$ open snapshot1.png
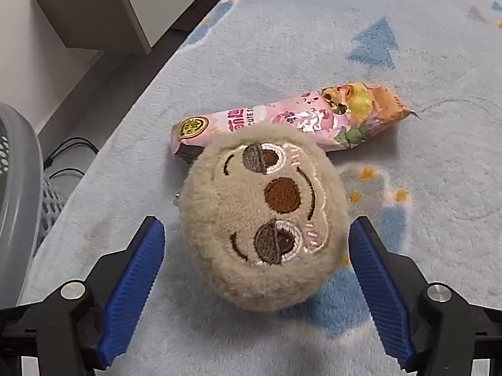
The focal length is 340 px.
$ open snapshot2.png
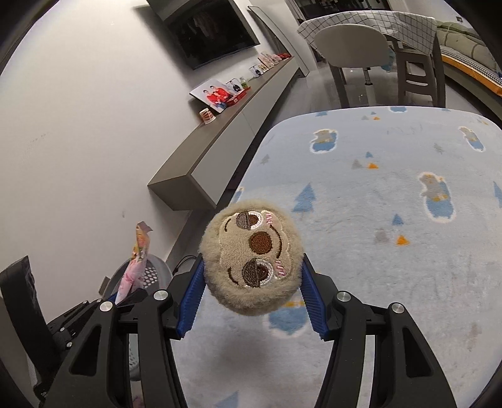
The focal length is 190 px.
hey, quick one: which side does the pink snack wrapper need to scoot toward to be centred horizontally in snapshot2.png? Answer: Right.
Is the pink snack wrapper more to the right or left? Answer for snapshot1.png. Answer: Right.
